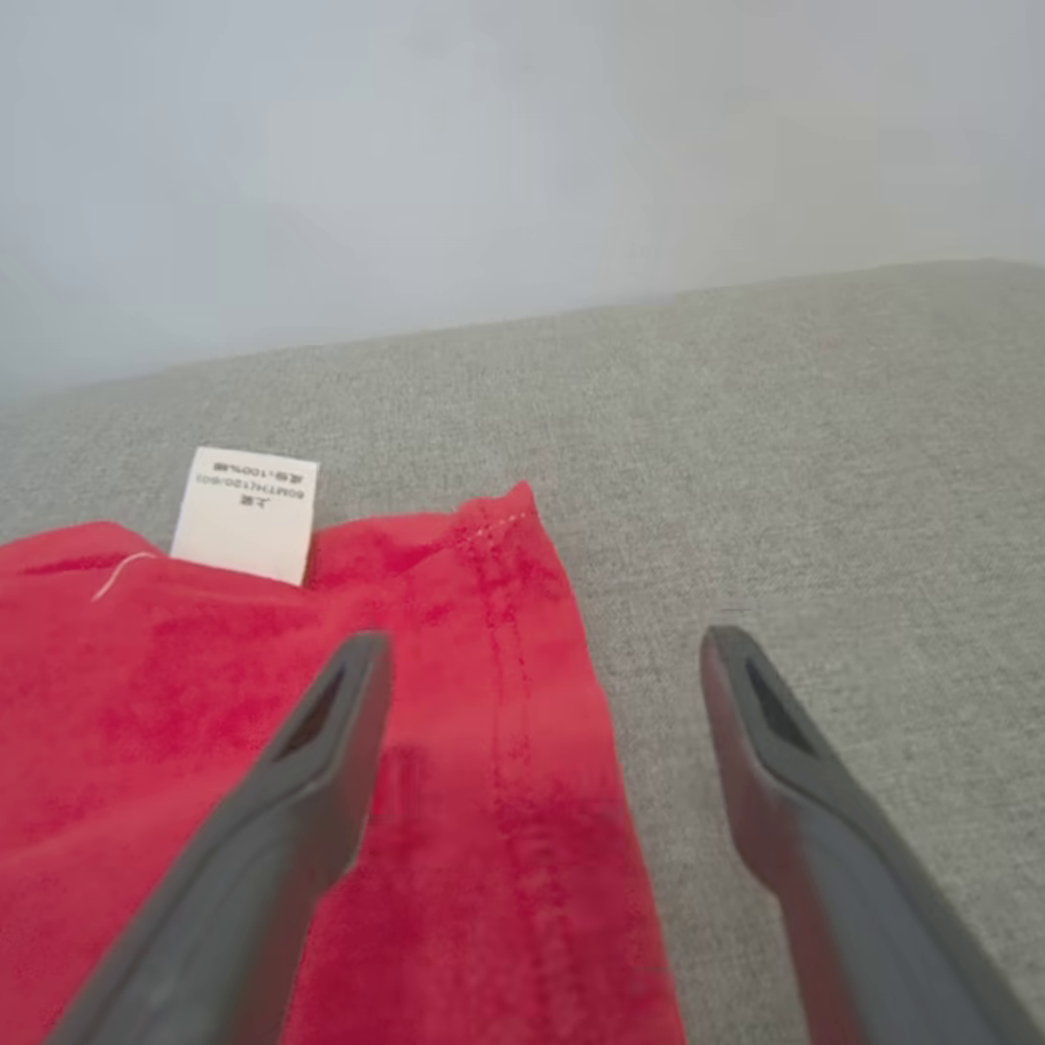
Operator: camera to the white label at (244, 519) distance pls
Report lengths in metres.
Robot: 0.170
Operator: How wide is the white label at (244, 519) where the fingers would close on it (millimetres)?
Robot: 28
